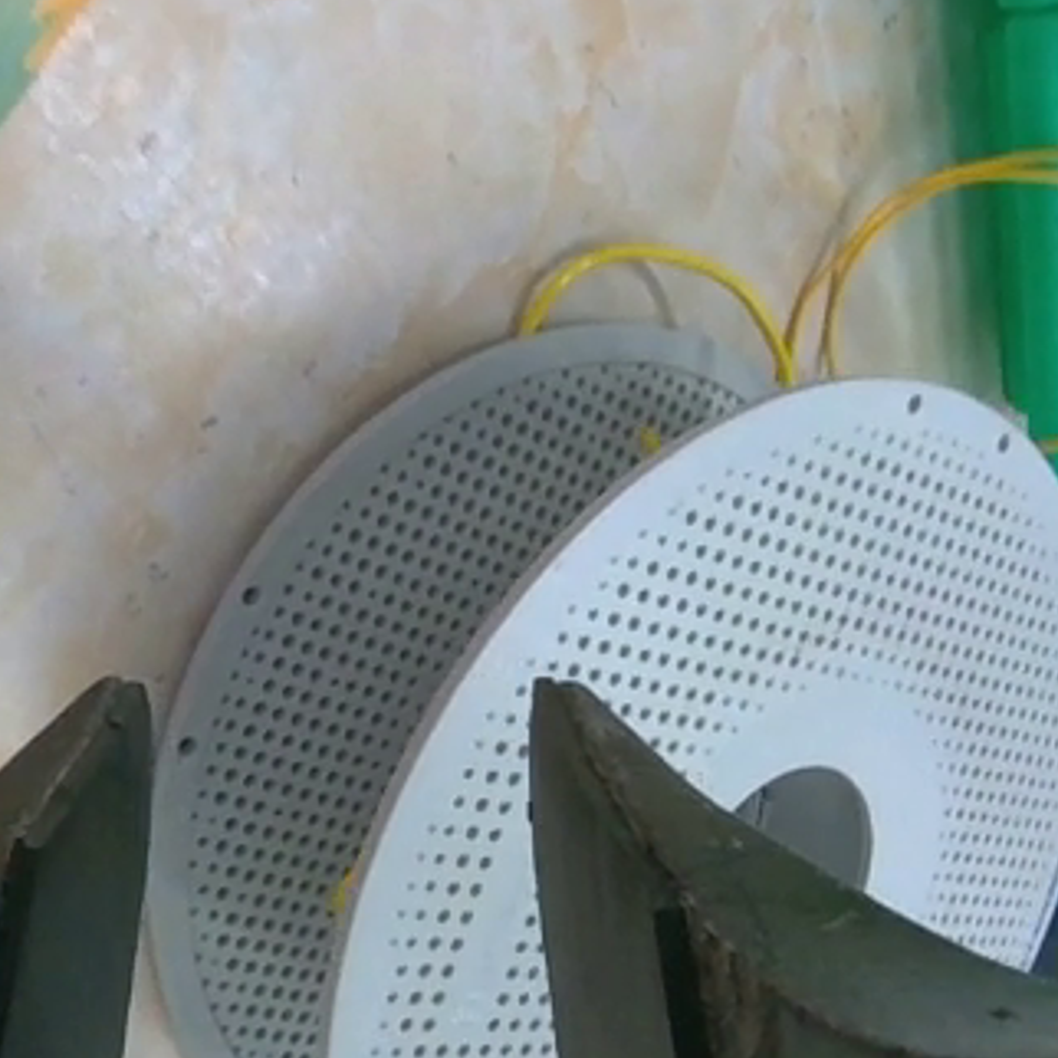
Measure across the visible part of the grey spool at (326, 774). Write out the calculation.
Actual size ~ 16.6 cm
Edge pixels: (171, 1031), (599, 326)
Size in pixels = sqrt((599 - 171)**2 + (1031 - 326)**2) = 825 px
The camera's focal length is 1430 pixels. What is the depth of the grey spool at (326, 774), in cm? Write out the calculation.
Depth = focal length * actual size / size in pixels = 1430 * 16.6 / 825 = 28.8 cm
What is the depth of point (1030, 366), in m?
0.342
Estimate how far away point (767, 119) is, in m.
0.308
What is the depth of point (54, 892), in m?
0.102
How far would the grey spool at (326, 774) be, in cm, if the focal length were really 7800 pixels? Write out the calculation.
Depth = focal length * actual size / size in pixels = 7800 * 16.6 / 825 = 156.9 cm
